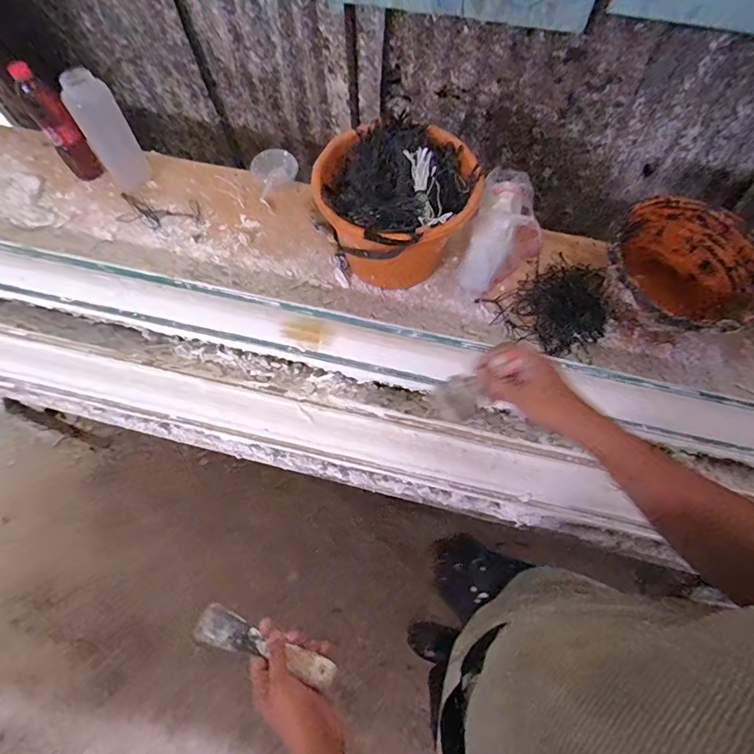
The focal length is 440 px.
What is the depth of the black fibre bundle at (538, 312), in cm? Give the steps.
Endpoints: (482, 302), (609, 302)
Actual size ≈ 24.3 cm
Apparent size = 609 - 482 = 127 px
Depth = focal length × actual size / apparent size = 440 × 24.3 / 127 = 84.2 cm
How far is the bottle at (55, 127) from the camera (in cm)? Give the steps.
Endpoints: (14, 60), (93, 180)
Actual size ≈ 28.7 cm
Apparent size = √((93 - 14)² + (180 - 60)²) = 144 px
Depth = focal length × actual size / apparent size = 440 × 28.7 / 144 = 87.7 cm
